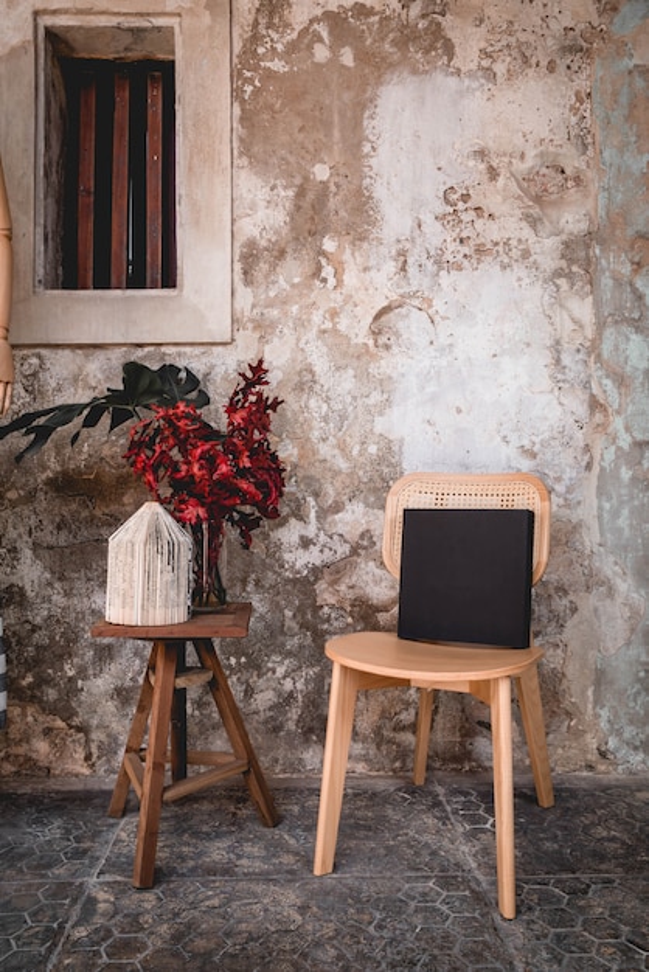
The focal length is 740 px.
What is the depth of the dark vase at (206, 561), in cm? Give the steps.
Opposite edges: (206, 522), (207, 607)
Physical size ~ 25.0 cm
Size in the image = sqrt((207 - 206)**2 + (607 - 522)**2) = 85 px
Depth = focal length * physical size / size in the image = 740 * 25.0 / 85 = 217.6 cm
